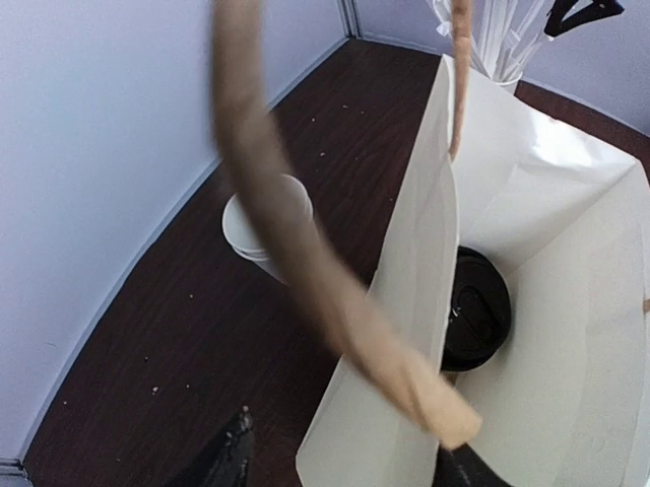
Prompt: Give me the depth of the spot at 338,255.
[A] 0.697 m
[B] 0.420 m
Response: [B] 0.420 m

Prompt: Give me the depth of the spot at 562,150.
[A] 0.052 m
[B] 0.168 m
[C] 0.093 m
Response: [B] 0.168 m

Prompt: Give me the depth of the spot at 89,225.
[A] 0.419 m
[B] 0.664 m
Response: [A] 0.419 m

